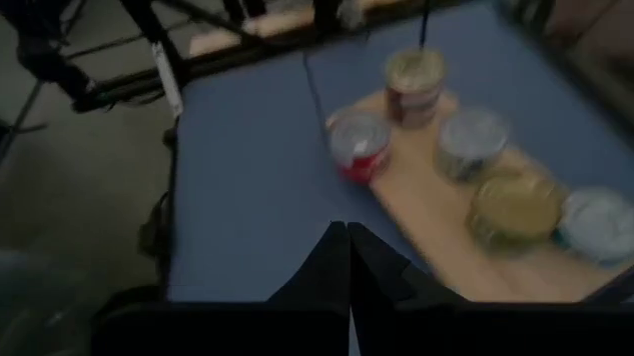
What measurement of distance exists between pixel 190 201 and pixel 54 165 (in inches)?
77.16

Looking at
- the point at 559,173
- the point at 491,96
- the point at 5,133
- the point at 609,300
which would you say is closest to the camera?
the point at 609,300

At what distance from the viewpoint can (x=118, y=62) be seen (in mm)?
2516

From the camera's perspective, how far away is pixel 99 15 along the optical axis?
3041 mm

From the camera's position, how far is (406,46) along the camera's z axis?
26.73 inches

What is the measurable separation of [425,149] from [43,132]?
2.620 m

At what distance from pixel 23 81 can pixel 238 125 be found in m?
2.961

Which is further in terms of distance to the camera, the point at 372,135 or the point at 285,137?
the point at 285,137

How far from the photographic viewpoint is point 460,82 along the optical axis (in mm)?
595

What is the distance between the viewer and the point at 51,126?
2185mm

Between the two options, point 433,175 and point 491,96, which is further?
point 491,96

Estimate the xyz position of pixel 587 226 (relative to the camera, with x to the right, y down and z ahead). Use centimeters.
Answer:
(28.7, 5.2, 34.1)

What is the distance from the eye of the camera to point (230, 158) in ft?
1.958

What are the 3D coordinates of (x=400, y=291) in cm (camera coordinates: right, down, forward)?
(1.6, 2.2, 6.2)

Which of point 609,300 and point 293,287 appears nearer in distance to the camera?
point 293,287

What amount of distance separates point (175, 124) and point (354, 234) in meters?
0.669

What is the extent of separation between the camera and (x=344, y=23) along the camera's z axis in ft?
2.415

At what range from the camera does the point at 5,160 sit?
6.757ft

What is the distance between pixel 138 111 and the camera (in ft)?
6.904

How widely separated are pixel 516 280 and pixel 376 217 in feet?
0.622

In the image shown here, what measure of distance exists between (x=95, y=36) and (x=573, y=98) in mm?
3468

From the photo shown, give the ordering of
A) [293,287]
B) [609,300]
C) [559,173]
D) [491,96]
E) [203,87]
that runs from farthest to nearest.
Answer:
[203,87], [491,96], [559,173], [609,300], [293,287]

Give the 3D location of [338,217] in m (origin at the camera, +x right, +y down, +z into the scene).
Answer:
(0.032, 0.060, 0.491)
